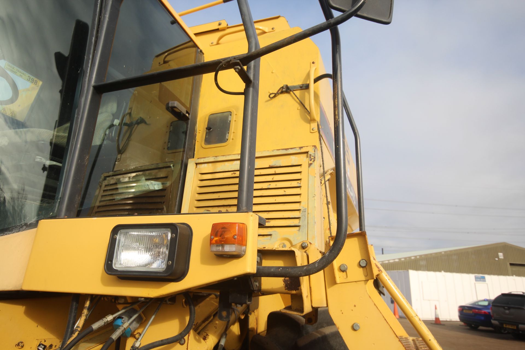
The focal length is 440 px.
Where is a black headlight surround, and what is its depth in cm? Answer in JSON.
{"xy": [173, 253], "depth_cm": 108.6}
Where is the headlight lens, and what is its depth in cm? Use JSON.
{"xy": [142, 249], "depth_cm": 113.3}
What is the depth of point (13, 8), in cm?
139.4
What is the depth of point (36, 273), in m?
1.210
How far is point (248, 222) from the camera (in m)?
1.091
